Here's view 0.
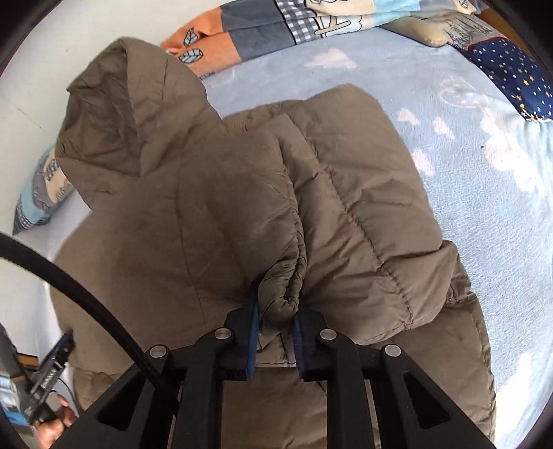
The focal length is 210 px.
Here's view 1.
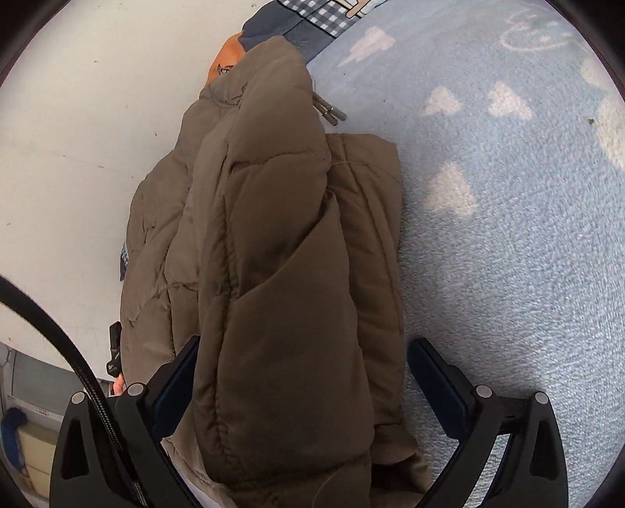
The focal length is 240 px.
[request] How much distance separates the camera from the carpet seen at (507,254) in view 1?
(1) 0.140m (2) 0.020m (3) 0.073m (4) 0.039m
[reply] (3)
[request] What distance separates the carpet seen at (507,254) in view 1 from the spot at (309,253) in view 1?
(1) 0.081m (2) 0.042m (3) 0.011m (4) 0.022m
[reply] (1)
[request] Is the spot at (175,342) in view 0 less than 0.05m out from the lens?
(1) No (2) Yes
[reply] (1)
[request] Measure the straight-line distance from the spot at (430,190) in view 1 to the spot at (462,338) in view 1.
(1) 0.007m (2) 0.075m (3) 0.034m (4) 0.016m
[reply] (2)
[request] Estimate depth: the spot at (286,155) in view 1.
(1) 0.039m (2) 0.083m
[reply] (2)
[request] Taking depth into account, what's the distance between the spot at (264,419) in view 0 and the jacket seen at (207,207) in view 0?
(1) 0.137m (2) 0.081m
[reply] (1)
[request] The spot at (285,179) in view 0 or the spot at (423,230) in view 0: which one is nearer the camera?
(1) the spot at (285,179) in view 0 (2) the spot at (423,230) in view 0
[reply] (2)
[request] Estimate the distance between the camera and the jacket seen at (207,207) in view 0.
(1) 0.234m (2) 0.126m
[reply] (2)
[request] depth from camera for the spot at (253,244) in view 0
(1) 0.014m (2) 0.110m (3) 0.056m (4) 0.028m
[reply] (2)
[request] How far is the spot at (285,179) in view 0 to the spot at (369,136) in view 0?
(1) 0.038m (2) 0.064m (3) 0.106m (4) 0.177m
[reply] (2)
